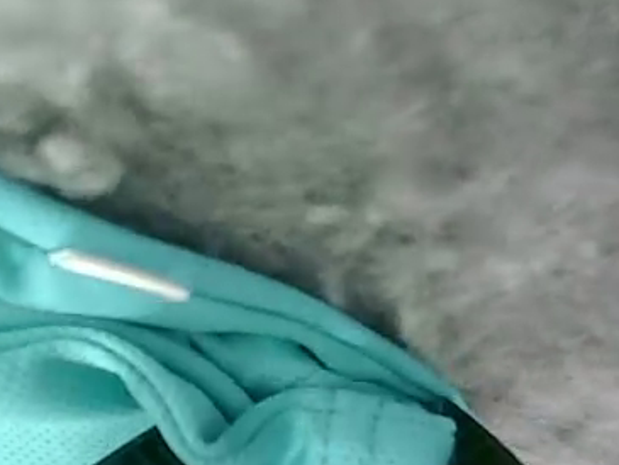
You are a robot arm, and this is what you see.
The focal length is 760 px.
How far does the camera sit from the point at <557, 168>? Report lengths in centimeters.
Looks like 9.5 cm.
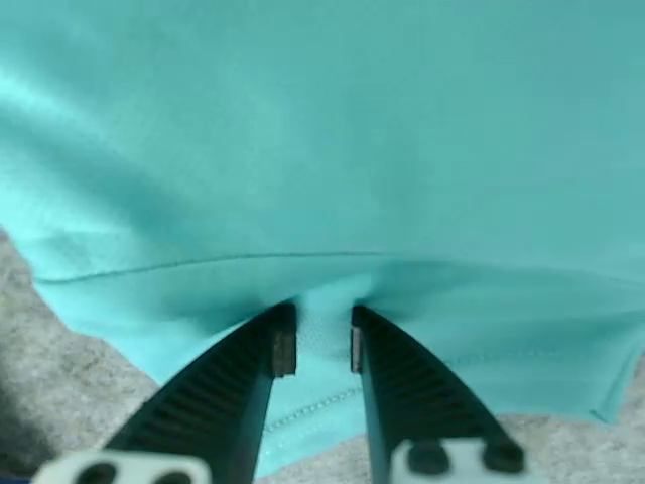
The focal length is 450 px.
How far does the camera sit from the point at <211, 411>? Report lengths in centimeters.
Looks like 9.0 cm.
